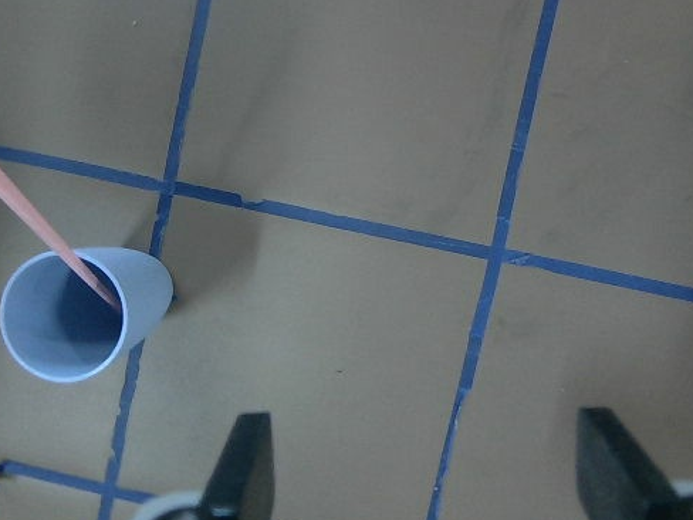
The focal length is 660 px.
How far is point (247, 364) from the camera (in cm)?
49.4
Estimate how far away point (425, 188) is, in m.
0.479
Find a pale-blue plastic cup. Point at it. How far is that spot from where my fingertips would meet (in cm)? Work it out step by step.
Where the fingertips would meet: at (423, 441), depth ≈ 16.0 cm
Pale-blue plastic cup: at (63, 333), depth ≈ 43.8 cm
Ahead = object depth - fingertip depth = 43.8 - 16.0 = 27.8 cm
Right of the fingertips ≈ -22.2 cm
Down from the fingertips ≈ 3.3 cm
Total distance = √(ahead² + right² + down²) = √(27.8² + (-22.2)² + 3.3²) = 35.7 cm
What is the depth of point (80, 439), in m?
0.504
